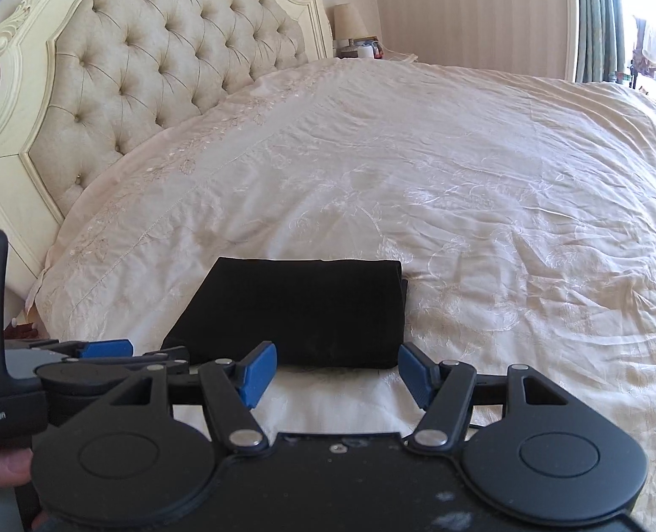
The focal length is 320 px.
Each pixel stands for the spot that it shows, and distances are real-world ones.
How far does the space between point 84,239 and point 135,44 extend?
64.6 centimetres

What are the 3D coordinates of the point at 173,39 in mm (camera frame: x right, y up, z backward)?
(-529, 765, -764)

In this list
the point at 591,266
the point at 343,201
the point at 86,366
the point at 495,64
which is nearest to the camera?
the point at 86,366

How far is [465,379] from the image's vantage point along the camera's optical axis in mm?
79

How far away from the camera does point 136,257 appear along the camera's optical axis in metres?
0.528

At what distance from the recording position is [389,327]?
0.349 metres

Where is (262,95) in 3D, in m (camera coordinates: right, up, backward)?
(-0.214, 0.548, -0.894)

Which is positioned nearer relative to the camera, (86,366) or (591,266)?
(86,366)

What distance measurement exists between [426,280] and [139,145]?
0.918 metres

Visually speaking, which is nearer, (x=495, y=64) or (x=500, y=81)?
(x=500, y=81)

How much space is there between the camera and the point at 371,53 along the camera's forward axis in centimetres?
160.0

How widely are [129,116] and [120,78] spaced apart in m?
0.134

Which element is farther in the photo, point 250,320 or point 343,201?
point 343,201

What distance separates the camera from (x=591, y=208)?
439 mm

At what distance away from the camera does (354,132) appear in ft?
2.578

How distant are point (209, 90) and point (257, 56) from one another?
0.307 meters

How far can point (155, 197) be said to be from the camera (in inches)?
23.51

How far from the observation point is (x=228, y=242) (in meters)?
0.552

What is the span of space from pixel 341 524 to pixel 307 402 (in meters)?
0.306

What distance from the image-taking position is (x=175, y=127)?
0.868m

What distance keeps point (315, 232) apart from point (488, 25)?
217.9cm

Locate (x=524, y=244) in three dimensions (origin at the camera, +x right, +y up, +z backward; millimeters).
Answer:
(298, 35, -413)

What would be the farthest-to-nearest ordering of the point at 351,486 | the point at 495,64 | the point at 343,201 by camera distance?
the point at 495,64
the point at 343,201
the point at 351,486
